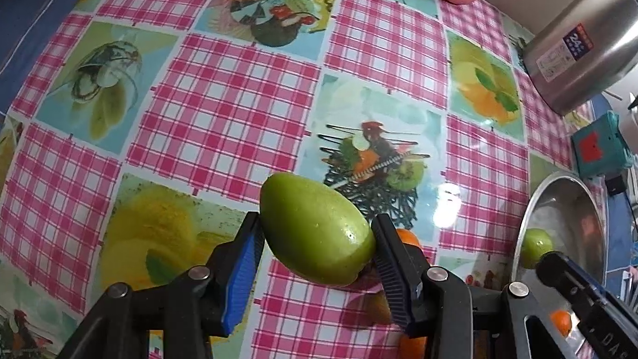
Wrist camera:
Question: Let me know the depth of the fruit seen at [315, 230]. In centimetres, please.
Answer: Looks like 9.7 centimetres.

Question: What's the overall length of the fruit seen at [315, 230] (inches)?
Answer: Looks like 1.9 inches.

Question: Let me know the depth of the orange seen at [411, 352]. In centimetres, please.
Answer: It's about 14.7 centimetres away.

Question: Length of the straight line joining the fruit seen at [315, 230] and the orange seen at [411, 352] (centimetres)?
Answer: About 13.8 centimetres, straight-line.

